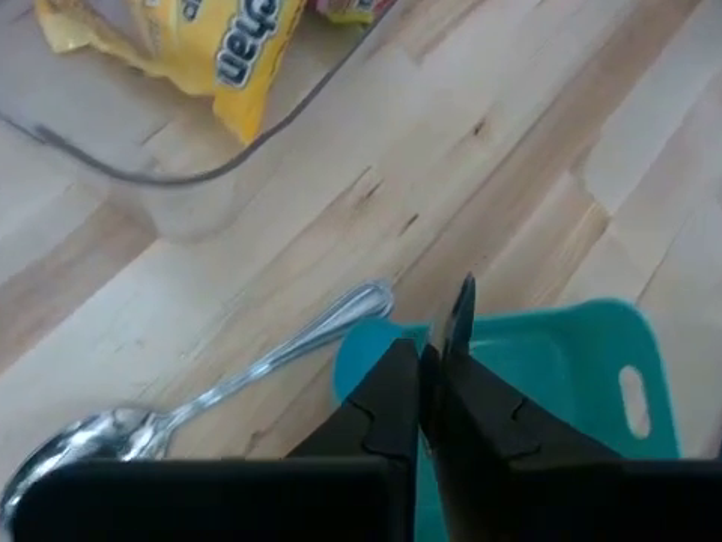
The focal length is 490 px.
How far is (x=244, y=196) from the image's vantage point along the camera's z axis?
24.5 cm

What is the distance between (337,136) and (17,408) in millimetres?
192

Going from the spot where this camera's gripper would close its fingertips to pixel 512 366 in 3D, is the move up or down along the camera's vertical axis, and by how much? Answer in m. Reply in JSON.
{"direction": "down", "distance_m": 0.031}

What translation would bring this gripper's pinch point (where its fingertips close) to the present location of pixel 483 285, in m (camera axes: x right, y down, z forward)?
(0.054, -0.012, 0.162)

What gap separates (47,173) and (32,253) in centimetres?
3.7

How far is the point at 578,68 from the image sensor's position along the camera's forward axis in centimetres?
32.2

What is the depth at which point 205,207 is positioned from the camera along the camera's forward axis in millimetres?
238

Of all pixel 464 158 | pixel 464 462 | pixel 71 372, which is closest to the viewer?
pixel 464 462

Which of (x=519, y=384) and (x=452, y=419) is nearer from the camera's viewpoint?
(x=452, y=419)

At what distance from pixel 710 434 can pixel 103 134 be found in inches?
15.09

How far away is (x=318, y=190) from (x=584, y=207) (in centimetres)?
16.9

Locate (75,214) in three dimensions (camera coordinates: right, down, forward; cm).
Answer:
(-12.8, -2.5, 22.3)

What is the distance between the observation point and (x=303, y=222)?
25.0cm

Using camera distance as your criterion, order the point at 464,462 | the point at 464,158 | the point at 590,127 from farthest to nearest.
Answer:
the point at 590,127, the point at 464,158, the point at 464,462

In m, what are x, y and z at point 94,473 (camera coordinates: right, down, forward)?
(-0.019, 0.014, 0.035)

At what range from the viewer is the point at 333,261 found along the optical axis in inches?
9.84

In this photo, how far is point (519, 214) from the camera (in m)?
0.286

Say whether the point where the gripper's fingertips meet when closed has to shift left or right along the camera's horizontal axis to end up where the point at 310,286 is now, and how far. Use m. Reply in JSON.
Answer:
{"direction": "left", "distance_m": 0.039}

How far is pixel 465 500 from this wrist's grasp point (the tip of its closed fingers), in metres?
0.039

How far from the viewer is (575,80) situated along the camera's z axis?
319 mm

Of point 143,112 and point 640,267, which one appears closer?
point 143,112

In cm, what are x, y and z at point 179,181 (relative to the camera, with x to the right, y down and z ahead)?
(-8.7, -4.3, 23.8)

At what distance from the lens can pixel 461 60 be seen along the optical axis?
0.297m

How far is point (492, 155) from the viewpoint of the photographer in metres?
0.290

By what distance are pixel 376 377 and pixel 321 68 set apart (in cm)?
22.8

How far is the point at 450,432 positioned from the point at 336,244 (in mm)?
179

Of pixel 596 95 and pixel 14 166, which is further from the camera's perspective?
pixel 596 95
